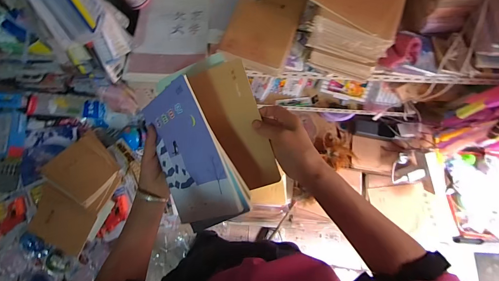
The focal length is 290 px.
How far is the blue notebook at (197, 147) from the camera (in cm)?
45.2
